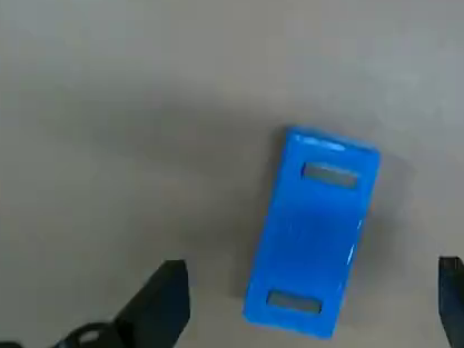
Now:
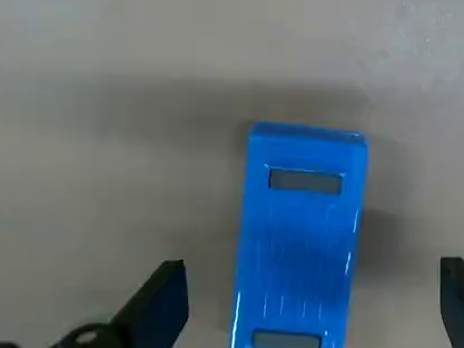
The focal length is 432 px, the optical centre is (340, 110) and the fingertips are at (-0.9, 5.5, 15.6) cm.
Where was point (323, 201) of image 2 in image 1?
[341, 194]
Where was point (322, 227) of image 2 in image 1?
[336, 215]
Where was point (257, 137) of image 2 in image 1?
[297, 136]
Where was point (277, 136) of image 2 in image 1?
[313, 137]
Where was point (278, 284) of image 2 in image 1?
[294, 256]
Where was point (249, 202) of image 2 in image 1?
[280, 188]
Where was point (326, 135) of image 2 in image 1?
[347, 143]
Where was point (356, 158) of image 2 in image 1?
[370, 164]
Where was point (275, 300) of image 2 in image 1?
[289, 269]
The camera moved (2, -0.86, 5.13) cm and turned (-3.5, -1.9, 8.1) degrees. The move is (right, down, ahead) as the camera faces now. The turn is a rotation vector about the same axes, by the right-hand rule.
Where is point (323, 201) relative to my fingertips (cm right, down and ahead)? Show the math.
Same point in image 1: (341, 194)
Lens distortion: small
Corrected for the turn = (341, 194) rotated by (3.5, 1.9, -8.1) degrees = (365, 165)
Disparity in x = 365 - 323 = 42 px
Pixels from centre = 365 - 340 = 25 px
Depth = (focal length × move right - pixels from centre × move ahead) / disparity = (432 × 2 - 25 × 5.13) / 42 = (864 - 128.25) / 42 = 735.75 / 42 = 17.5 cm
Right of the camera = (x - centre x) × depth / focal length = (323 - 340) × 17.5 / 432 = -0.7 cm
Down from the camera = (y - centre y) × depth / focal length = (201 - 110) × 17.5 / 432 = 3.7 cm
From the fingertips = (right, down, depth) - fingertips = (-0.7, 3.7, 17.5) - (-0.9, 5.5, 15.6) = (0.2, -1.8, 1.9) cm
If I closed now, would that point be between the fingertips? no
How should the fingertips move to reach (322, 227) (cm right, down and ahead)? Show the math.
Same point in image 1: (336, 215)
Lens distortion: small
Corrected for the turn = (336, 215) rotated by (3.5, 1.9, -8.1) degrees = (363, 186)
Disparity in x = 363 - 322 = 41 px
Pixels from centre = 363 - 340 = 23 px
Depth = (focal length × move right - pixels from centre × move ahead) / disparity = (432 × 2 - 23 × 5.13) / 41 = (864 - 117.99) / 41 = 746.01 / 41 = 18.2 cm
Right of the camera = (x - centre x) × depth / focal length = (322 - 340) × 18.2 / 432 = -0.8 cm
Down from the camera = (y - centre y) × depth / focal length = (227 - 110) × 18.2 / 432 = 4.9 cm
From the fingertips = (right, down, depth) - fingertips = (-0.8, 4.9, 18.2) - (-0.9, 5.5, 15.6) = (0.1, -0.6, 2.6) cm
If I closed now, would that point be between the fingertips? no
